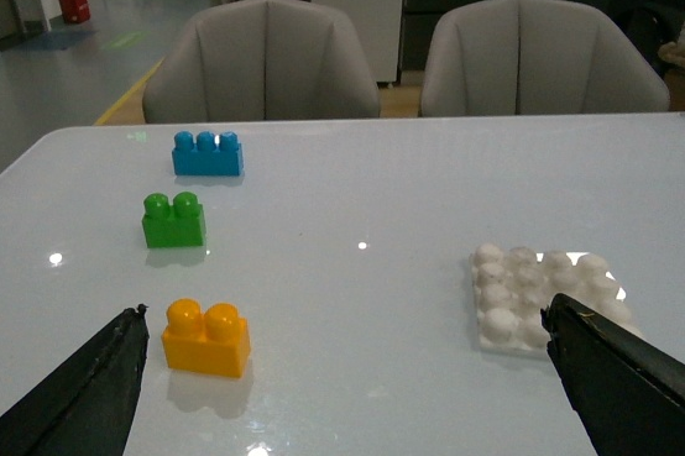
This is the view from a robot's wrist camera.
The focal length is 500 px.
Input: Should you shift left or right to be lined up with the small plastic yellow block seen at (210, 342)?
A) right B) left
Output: B
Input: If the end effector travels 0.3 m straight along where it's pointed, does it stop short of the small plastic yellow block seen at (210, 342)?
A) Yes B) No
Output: B
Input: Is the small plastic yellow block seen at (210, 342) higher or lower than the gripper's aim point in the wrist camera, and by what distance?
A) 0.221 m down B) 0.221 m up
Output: A
